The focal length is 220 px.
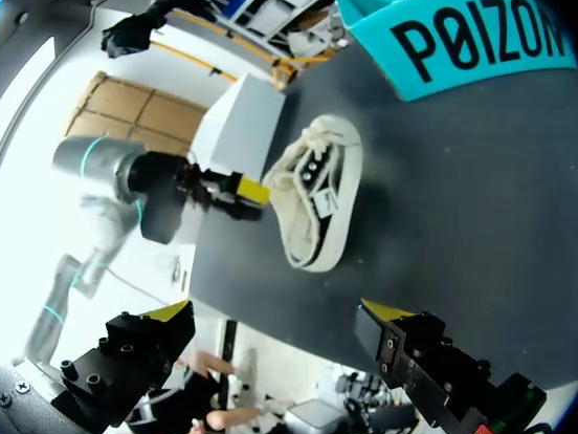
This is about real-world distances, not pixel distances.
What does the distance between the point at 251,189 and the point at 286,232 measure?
0.315ft

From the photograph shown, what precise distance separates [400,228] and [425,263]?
2.23 inches

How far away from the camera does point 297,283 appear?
356 millimetres

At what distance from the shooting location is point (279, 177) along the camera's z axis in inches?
12.50

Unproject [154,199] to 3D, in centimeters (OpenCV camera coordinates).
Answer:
(-16.0, -2.2, 23.1)

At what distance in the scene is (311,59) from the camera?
5.604 feet

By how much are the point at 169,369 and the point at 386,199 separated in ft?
0.955

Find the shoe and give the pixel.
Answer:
(313, 193)

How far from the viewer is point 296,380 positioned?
42.23 inches

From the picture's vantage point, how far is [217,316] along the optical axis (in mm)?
1287

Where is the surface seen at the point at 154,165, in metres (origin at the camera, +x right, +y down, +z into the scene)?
(-0.169, -0.068, 0.240)

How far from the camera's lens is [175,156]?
0.825ft

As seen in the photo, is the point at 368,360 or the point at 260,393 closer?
the point at 368,360

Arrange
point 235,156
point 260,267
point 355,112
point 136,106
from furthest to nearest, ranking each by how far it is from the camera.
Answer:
point 136,106
point 235,156
point 260,267
point 355,112

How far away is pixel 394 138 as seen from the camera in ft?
0.953

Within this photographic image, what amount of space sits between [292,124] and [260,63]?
1.979 meters

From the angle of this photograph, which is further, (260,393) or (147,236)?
(260,393)

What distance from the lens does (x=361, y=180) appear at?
319 mm
